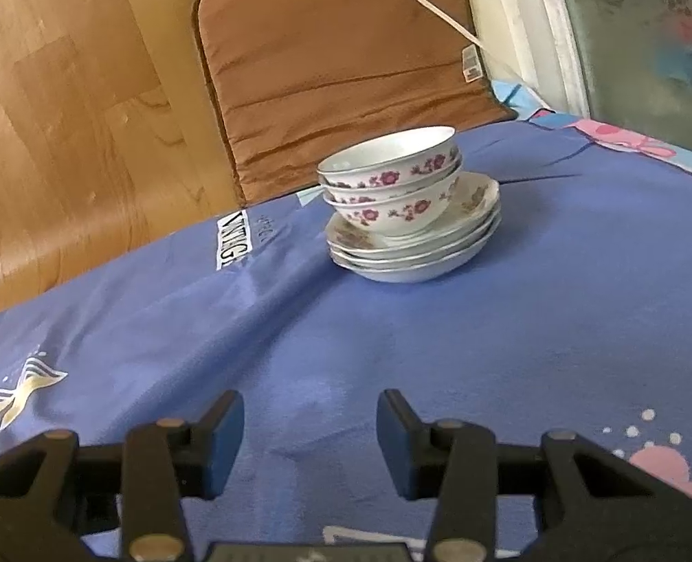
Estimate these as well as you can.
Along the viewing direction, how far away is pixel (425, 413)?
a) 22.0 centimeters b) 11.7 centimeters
a
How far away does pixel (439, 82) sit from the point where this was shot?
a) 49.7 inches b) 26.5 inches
b
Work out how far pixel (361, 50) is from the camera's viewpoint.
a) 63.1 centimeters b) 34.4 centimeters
a
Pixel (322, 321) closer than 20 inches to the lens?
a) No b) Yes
b
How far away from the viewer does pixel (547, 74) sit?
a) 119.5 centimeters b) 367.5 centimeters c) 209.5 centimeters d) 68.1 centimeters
d
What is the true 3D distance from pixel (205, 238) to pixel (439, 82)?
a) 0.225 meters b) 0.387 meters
b
